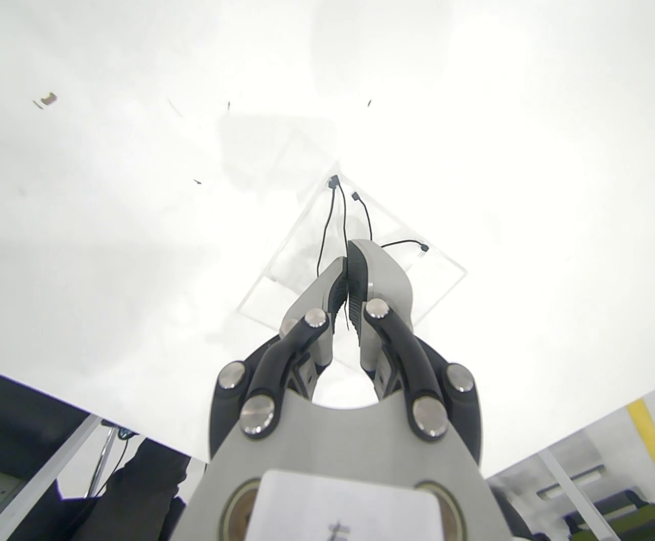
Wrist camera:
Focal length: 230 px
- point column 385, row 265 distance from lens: 10.8 centimeters
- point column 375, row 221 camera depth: 15.5 centimeters
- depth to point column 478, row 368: 21.4 centimeters
